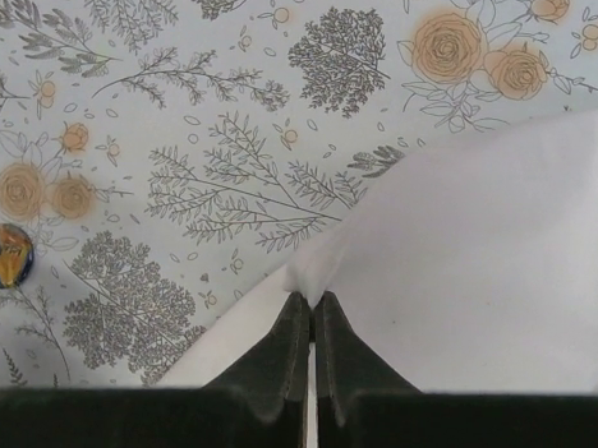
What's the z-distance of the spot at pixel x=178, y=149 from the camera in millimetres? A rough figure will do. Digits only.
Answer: 317
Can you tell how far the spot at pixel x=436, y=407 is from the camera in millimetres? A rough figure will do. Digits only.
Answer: 32
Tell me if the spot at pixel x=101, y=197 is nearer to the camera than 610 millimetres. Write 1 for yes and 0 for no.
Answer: 1
